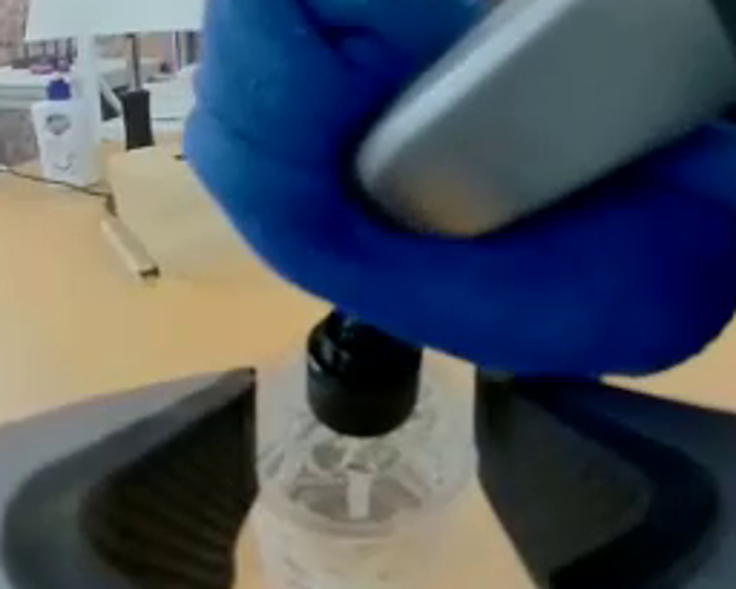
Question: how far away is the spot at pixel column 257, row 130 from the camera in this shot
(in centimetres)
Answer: 7.5

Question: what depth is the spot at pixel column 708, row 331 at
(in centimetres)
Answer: 8.9

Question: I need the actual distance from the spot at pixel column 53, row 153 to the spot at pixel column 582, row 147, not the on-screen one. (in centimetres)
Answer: 57.8

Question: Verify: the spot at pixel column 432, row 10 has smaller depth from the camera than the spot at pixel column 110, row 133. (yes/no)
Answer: yes

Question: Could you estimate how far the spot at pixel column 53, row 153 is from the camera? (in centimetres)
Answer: 43.7

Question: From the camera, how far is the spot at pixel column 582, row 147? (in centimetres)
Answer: 6.5

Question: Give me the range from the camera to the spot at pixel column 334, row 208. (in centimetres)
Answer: 8.2

